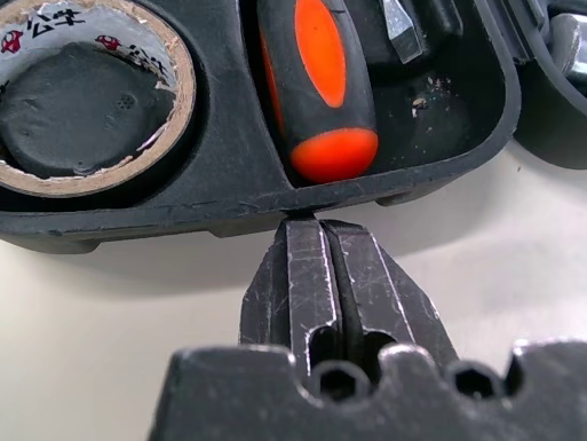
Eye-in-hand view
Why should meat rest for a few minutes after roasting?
Resting helps the meat hold on to its juices when it is sliced.
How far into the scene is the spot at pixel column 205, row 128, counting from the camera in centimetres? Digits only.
11.2
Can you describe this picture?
A black gripper points at a dark plastic tray on a pale surface, with a cardboard-cored roll and an orange and black handle sitting in the tray's compartments.
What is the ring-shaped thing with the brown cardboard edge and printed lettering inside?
A roll of tape
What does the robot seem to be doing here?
Reaching toward a tool tray
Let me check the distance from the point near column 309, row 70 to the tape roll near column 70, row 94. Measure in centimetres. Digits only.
6.3
